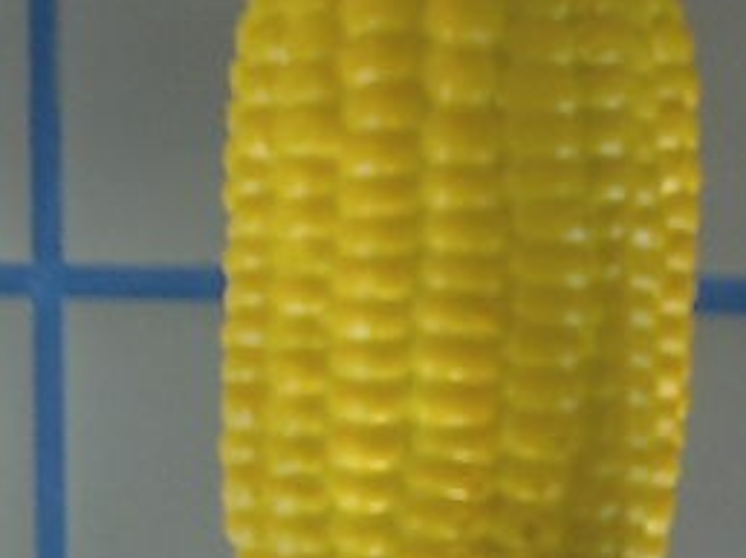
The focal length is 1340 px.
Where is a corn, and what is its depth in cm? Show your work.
Position in the image: (461, 119)
Endpoints: (222, 400), (685, 407)
Span in pixels = √((685 − 222)² + (407 − 400)²) = 463 px
Physical span ≈ 4.6 cm
Distance = focal length × physical span / span in pixels = 1340 × 4.6 / 463 = 13.3 cm
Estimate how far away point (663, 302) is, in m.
0.130
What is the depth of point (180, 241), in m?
0.363
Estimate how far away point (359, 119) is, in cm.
12.4
